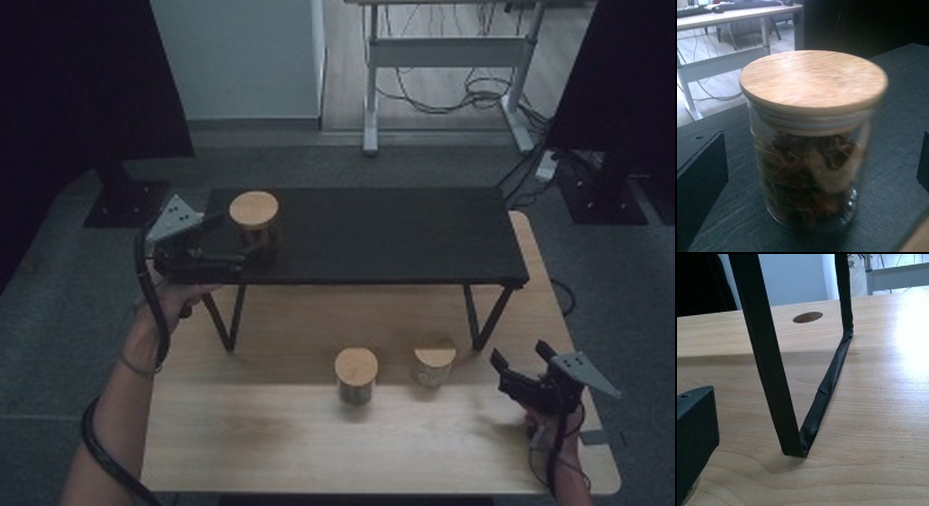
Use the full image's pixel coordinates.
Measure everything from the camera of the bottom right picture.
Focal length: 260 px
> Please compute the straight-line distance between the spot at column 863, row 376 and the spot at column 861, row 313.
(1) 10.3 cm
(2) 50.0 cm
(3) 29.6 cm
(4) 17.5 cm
(4)
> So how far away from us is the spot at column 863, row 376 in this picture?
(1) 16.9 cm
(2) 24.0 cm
(2)
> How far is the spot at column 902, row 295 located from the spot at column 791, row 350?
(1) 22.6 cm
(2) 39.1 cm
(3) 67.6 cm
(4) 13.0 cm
(1)
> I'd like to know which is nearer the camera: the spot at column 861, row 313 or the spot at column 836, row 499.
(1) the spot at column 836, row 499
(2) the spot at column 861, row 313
(1)
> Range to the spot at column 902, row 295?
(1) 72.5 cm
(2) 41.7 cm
(2)
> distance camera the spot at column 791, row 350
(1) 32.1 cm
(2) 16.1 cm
(1)
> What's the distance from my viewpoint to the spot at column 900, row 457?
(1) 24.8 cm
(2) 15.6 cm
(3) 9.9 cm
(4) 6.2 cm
(2)
